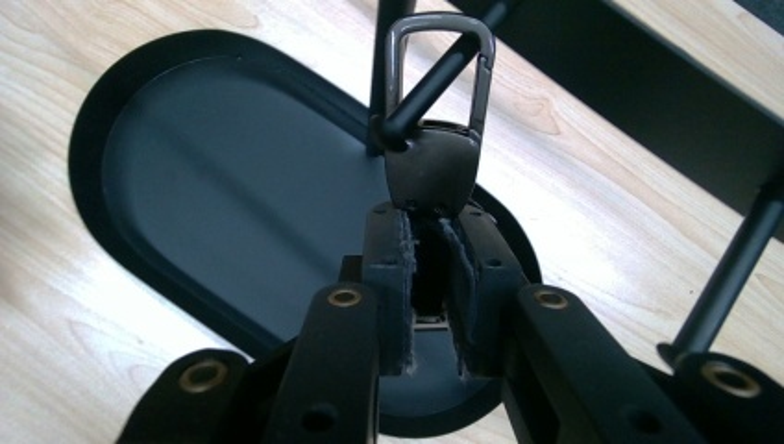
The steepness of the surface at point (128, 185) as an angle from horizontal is 1°.
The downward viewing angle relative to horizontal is 82°.
